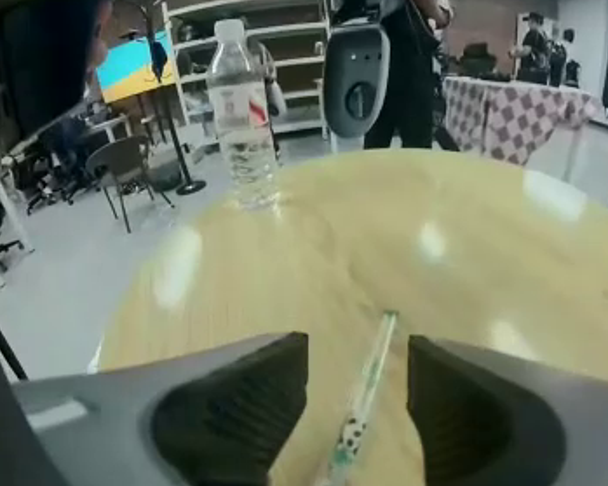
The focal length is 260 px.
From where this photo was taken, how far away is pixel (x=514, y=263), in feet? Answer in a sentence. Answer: That's 0.6 ft.
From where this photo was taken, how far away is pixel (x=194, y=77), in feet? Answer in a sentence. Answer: That's 8.9 ft.
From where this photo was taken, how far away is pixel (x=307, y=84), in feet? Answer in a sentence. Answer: That's 10.4 ft.
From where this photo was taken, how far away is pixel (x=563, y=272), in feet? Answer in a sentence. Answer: That's 0.6 ft.
